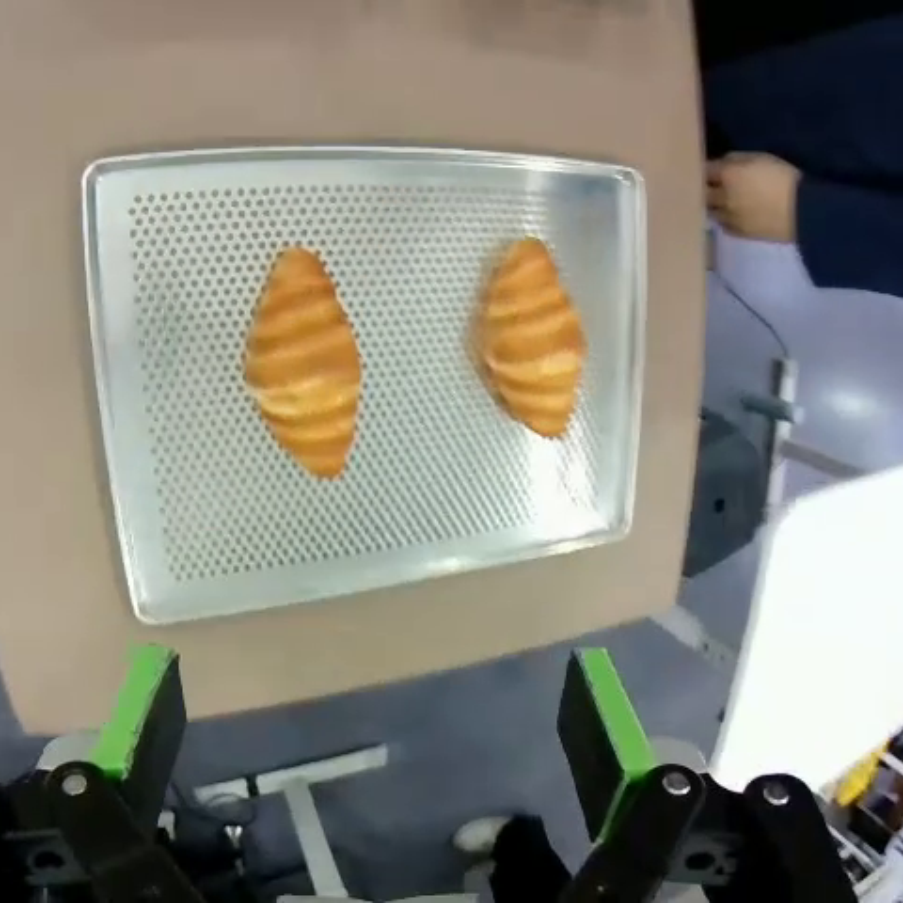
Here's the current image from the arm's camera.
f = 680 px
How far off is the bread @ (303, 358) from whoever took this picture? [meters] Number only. 0.401
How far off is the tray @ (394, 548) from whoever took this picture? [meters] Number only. 0.505
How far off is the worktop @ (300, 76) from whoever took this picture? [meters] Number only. 0.393
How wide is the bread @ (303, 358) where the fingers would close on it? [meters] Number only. 0.071
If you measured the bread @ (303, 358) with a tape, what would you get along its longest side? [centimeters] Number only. 13.9
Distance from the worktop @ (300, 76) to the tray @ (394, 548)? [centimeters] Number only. 34.1
